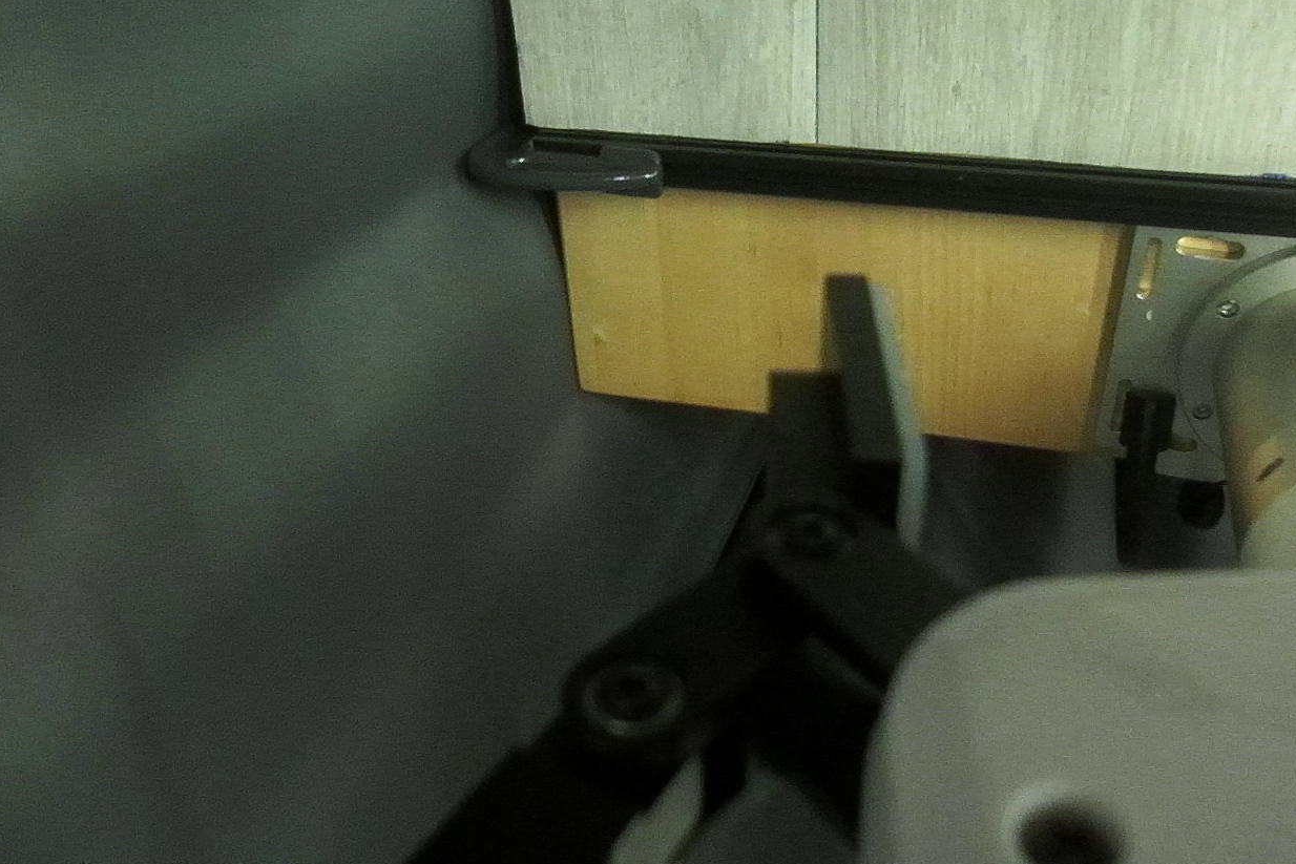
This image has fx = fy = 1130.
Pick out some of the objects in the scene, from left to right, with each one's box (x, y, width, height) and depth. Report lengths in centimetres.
gray plastic clip: [466, 129, 197, 68]; 55.2 cm
light wooden board: [561, 192, 566, 258]; 59.4 cm

